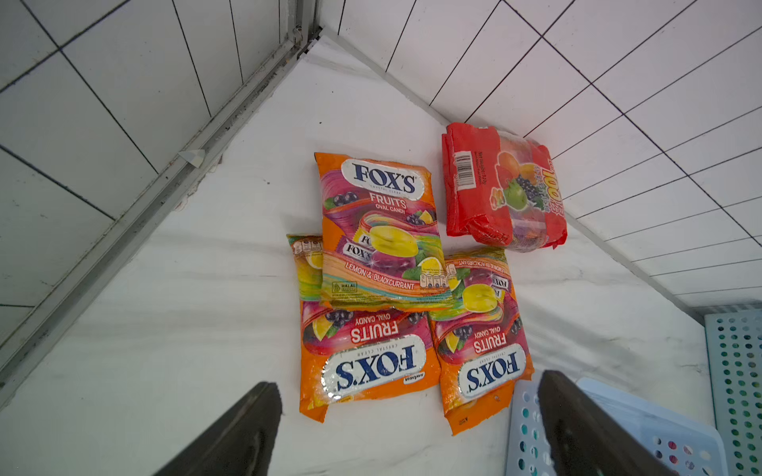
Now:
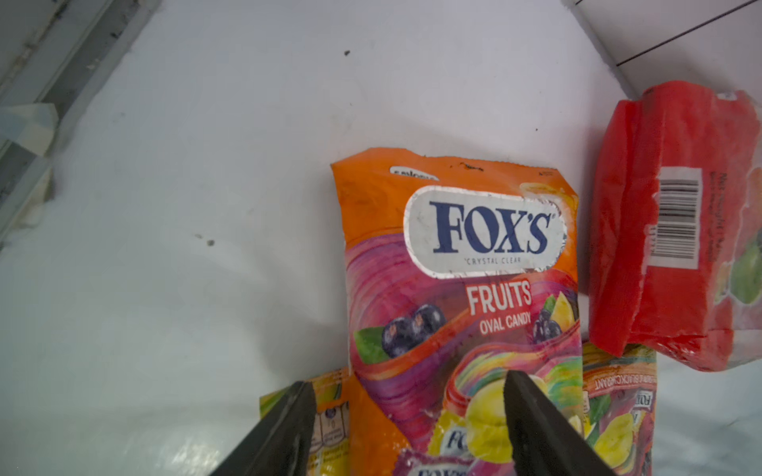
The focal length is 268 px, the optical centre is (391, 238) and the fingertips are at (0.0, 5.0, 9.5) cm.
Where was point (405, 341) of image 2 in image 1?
[342, 201]
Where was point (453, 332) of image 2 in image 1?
[363, 203]
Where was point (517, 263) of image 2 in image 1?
[398, 193]
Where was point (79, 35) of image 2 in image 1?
[216, 129]
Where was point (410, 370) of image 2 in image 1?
[345, 211]
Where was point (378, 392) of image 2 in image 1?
[331, 217]
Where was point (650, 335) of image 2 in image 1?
[466, 220]
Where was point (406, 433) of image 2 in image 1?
[343, 230]
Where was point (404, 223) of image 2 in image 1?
[341, 167]
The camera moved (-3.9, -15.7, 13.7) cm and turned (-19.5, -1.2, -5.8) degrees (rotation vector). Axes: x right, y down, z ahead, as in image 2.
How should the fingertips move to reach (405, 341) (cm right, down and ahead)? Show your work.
Same point in image 1: (342, 201)
Lens distortion: small
Corrected for the turn = (342, 201) rotated by (19.5, 1.2, 5.8) degrees = (352, 94)
Disparity in y = 94 - 341 = -247 px
Pixels from centre = 94 - 238 = -144 px
Depth = (focal length * move down - pixels from centre * move ahead) / disparity = (268 * (-15.7) - (-144) * 13.7) / (-247) = (-4207.6 - (-1972.8)) / (-247) = -2234.8 / (-247) = 9.0 cm
Right of the camera ~ 0.5 cm
Down from the camera ~ 3.3 cm
From the fingertips = (right, down, depth) - fingertips = (0.5, 3.3, 9.0) - (0.0, 5.0, 9.5) = (0.5, -1.7, -0.5) cm
Between the fingers? maybe
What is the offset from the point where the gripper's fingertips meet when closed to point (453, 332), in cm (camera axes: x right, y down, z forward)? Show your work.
Same point in image 1: (363, 203)
Lens distortion: small
Corrected for the turn = (363, 203) rotated by (19.5, 1.2, 5.8) degrees = (375, 99)
Disparity in y = 99 - 332 = -233 px
Pixels from centre = 99 - 238 = -139 px
Depth = (focal length * move down - pixels from centre * move ahead) / disparity = (268 * (-15.7) - (-139) * 13.7) / (-233) = (-4207.6 - (-1904.3)) / (-233) = -2303.3 / (-233) = 9.9 cm
Right of the camera ~ 2.3 cm
Down from the camera ~ 3.3 cm
From the fingertips = (right, down, depth) - fingertips = (2.3, 3.3, 9.9) - (0.0, 5.0, 9.5) = (2.3, -1.7, 0.4) cm
Between the fingers? maybe
